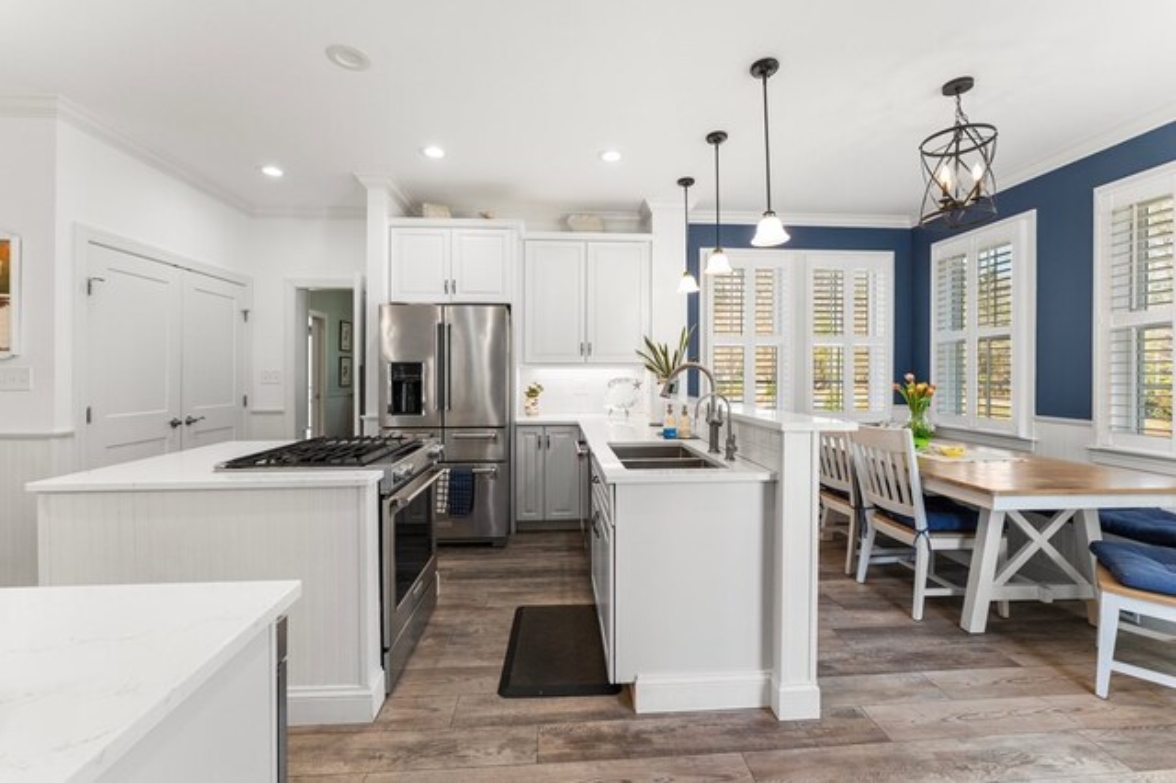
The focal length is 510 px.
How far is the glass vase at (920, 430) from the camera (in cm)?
339.3
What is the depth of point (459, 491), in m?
3.79
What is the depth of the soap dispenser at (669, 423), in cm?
292.9
